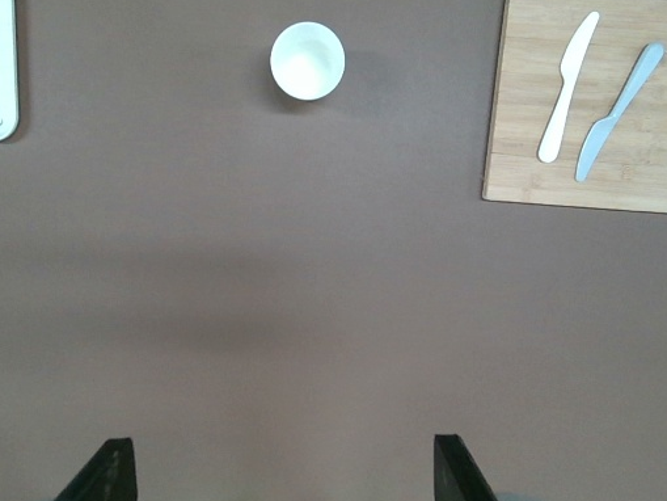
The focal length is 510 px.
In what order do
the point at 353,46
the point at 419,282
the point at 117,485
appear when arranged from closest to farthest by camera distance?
1. the point at 117,485
2. the point at 353,46
3. the point at 419,282

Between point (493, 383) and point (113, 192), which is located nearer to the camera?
point (113, 192)

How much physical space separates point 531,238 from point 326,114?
29.4cm

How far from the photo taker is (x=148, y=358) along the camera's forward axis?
64.9 cm

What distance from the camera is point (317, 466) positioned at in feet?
2.227

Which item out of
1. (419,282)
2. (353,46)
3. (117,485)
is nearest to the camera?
(117,485)

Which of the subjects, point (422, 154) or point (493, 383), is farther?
point (493, 383)

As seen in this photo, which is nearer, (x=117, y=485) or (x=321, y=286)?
(x=117, y=485)

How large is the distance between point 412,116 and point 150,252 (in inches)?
14.24

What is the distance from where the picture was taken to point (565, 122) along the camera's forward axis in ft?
1.976

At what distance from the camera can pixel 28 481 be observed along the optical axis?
672 mm

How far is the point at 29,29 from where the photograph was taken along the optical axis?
1.906 feet

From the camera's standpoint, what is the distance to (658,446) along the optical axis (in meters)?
0.687

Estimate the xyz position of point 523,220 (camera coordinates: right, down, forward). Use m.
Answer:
(0.234, -0.036, 0.633)

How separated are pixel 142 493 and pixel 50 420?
159mm

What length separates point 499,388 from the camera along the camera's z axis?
2.190 feet

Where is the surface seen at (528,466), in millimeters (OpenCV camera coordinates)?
(265, 293, 687)

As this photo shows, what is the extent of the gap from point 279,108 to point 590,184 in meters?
0.383

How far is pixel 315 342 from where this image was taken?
65.1 cm

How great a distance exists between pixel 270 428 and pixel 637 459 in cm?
49.9

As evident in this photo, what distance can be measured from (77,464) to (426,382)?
0.485 m

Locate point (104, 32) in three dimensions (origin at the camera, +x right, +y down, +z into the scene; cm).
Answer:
(-26.8, -25.5, 58.4)

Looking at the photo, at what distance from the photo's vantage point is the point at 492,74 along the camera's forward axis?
1.981 feet
